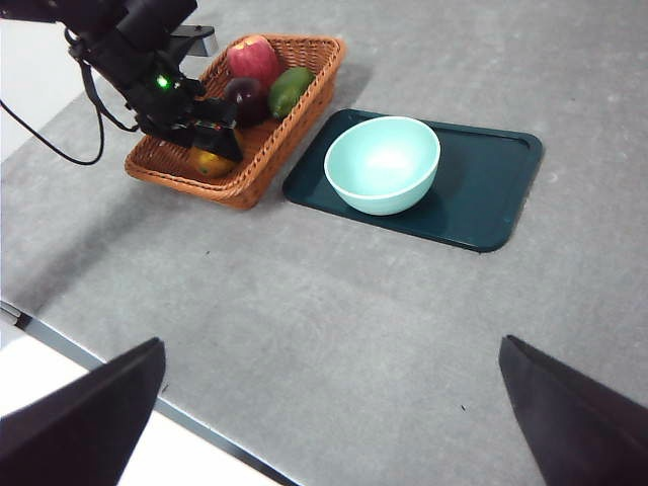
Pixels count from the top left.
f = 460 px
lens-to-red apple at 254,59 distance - 62.0cm
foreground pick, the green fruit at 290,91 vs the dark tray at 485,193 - the dark tray
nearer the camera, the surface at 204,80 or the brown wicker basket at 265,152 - the brown wicker basket at 265,152
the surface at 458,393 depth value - 37.1cm
